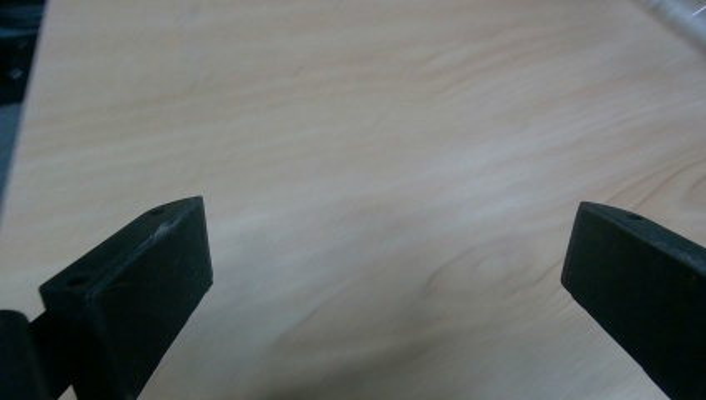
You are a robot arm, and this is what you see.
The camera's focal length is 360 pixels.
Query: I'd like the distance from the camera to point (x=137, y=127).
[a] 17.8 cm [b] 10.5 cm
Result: [a]
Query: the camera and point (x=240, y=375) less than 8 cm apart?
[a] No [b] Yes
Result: [a]
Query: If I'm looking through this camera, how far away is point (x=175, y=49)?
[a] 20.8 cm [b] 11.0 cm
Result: [a]
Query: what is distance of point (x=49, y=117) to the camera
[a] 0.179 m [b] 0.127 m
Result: [a]
